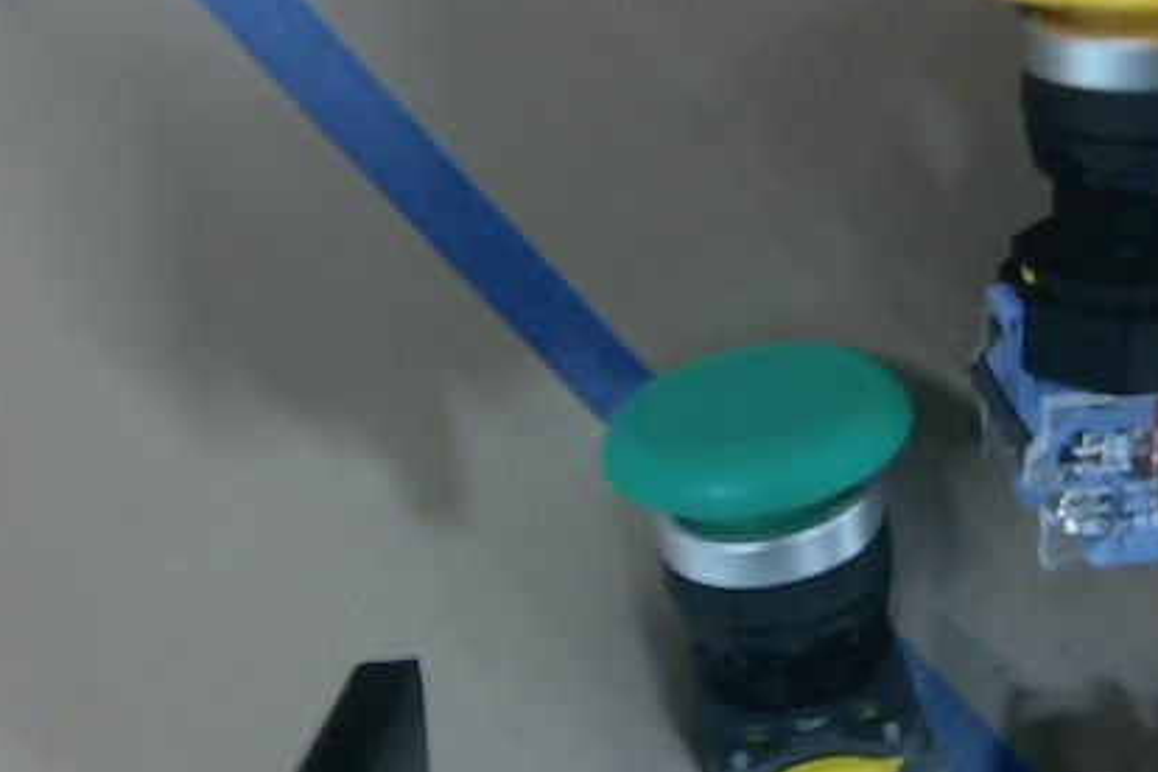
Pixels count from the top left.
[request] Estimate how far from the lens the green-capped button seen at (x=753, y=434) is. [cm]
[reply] ~15.0 cm
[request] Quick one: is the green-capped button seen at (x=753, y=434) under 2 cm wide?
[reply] no
